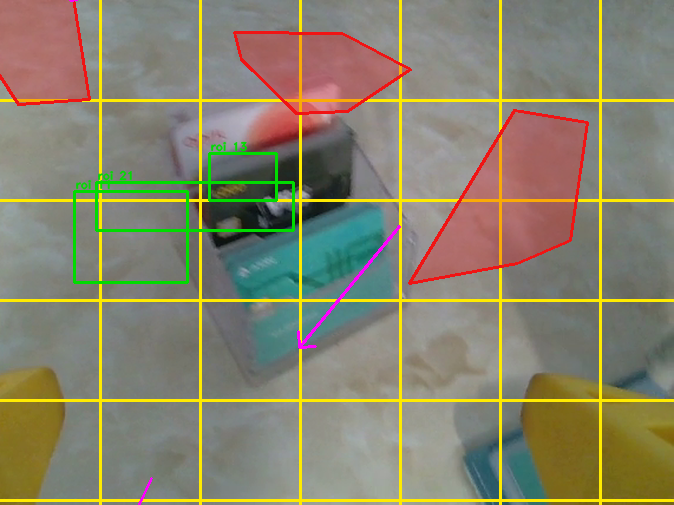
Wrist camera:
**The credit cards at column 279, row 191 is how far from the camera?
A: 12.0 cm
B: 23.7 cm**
B

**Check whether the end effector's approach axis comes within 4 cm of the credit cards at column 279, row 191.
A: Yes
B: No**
A

